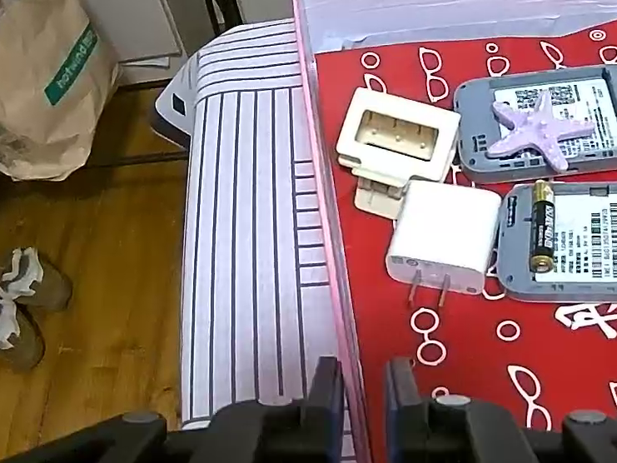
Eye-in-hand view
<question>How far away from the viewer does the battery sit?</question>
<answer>Around 273 mm.</answer>
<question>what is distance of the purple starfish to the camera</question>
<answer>Around 283 mm.</answer>
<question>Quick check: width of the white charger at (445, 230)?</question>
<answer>Around 42 mm.</answer>
